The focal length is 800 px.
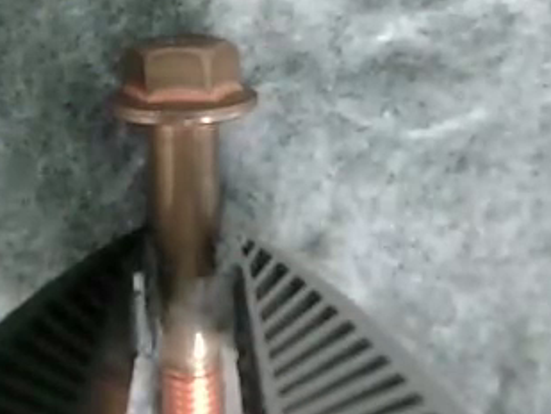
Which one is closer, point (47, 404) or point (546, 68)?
point (47, 404)

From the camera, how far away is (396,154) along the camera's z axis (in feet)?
0.382

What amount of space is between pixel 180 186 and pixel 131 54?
0.019m

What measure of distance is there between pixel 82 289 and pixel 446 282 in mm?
54

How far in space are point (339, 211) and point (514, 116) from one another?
0.095 ft

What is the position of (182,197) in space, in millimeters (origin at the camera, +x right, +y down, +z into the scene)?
(-13, -1, 108)

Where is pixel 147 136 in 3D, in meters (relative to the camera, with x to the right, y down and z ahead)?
(-0.017, -0.009, 0.107)

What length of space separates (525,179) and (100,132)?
0.062 meters

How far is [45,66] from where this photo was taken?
0.102 metres

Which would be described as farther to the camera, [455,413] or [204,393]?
[204,393]

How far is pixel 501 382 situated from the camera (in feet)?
0.427

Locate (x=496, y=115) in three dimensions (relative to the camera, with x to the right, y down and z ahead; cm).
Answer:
(3.2, -1.3, 11.8)

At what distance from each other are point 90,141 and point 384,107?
4.1 centimetres

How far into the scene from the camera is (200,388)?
12.0 cm

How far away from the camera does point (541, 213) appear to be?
0.408ft

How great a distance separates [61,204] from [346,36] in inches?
1.78

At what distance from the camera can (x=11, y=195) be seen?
105 mm

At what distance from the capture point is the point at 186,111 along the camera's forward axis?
0.099m

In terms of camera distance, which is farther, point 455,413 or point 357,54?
point 357,54

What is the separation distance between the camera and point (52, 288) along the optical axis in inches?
4.21

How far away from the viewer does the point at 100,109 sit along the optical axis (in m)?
0.105
